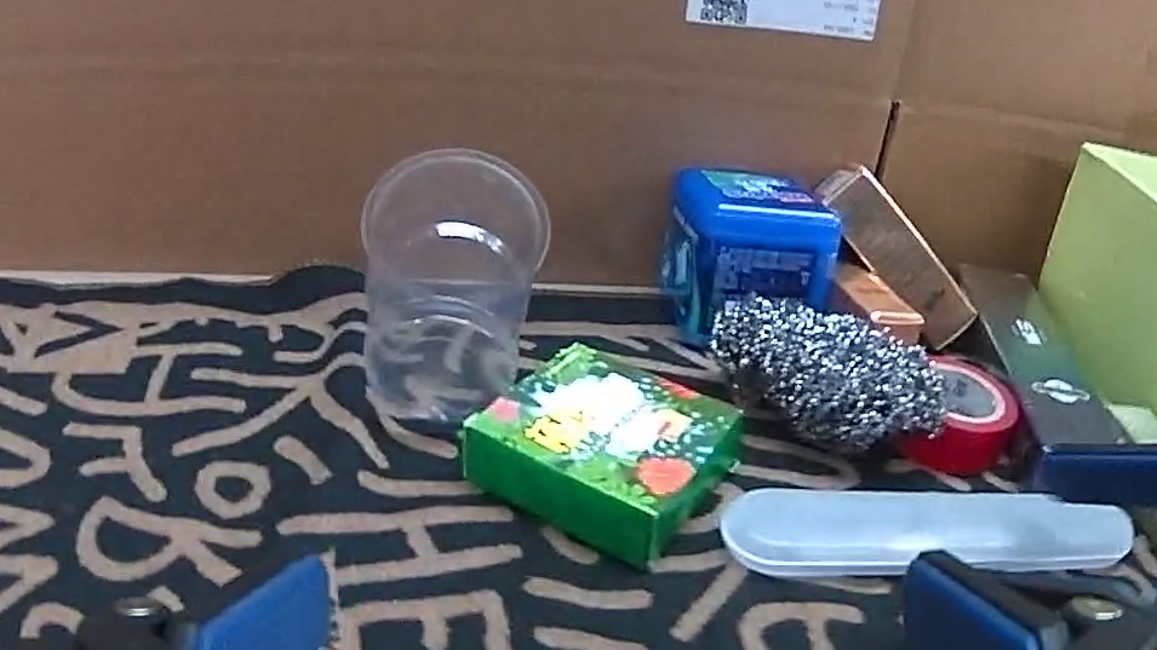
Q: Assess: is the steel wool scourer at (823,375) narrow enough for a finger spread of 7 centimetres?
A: yes
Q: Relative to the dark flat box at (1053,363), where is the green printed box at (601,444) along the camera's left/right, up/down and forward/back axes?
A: 17.6 centimetres left, 1.9 centimetres down and 7.8 centimetres back
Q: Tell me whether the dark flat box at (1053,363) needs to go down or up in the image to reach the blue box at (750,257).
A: up
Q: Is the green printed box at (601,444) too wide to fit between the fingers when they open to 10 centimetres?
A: no
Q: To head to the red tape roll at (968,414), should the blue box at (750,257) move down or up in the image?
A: down
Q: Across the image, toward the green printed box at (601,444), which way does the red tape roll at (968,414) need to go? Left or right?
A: left
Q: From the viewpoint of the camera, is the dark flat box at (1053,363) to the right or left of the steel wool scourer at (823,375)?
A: right
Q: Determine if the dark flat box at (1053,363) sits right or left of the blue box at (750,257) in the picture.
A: right
